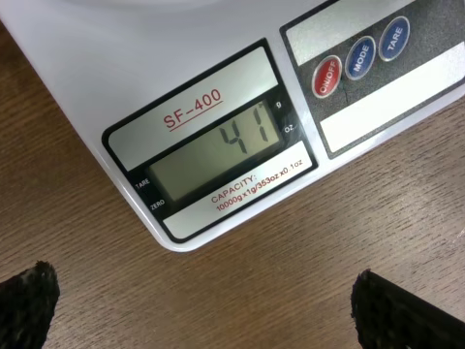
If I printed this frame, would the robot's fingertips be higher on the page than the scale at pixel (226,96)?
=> no
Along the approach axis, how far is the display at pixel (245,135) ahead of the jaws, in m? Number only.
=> 0.044
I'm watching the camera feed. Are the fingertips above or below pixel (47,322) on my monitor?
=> above
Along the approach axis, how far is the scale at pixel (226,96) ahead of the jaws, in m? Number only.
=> 0.044
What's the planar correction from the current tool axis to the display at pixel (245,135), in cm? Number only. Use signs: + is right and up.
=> +1.4, +3.3
